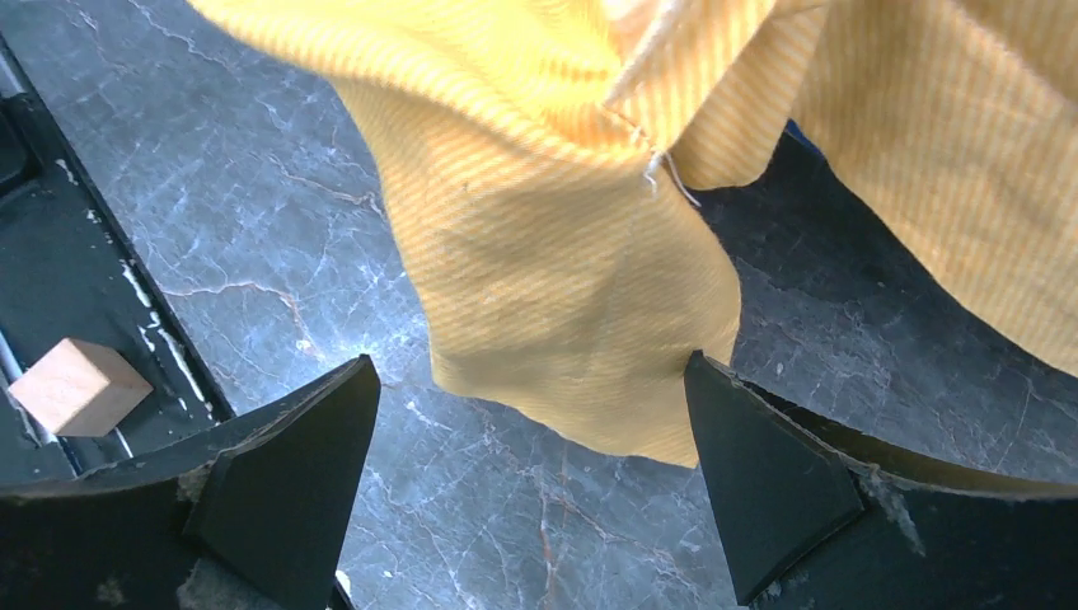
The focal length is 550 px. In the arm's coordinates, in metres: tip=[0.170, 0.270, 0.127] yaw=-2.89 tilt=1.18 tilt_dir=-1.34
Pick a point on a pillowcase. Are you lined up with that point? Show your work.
Pillowcase: pixel (559, 305)
Going straight down, the gripper lands at: (530, 368)
Gap right in the image: about 0.005 m
Gap up in the image: about 0.009 m
Image right, in the arm's axes = (cos(yaw), sin(yaw)) = (cos(-2.89), sin(-2.89)) = (-0.969, -0.249)
Image up, in the arm's axes = (-sin(yaw), cos(yaw)) = (0.249, -0.969)
Move = gap right * image right + gap up * image up = 0.005 * (-0.969, -0.249) + 0.009 * (0.249, -0.969) = (-0.003, -0.010) m
New position = tip + move = (0.170, 0.270) + (-0.003, -0.010) = (0.167, 0.260) m
Length of the move = sqrt((-0.003)^2 + (-0.010)^2) = 0.010 m
Lined up (within 0.02 m)? 0.010 < 0.02, so yes
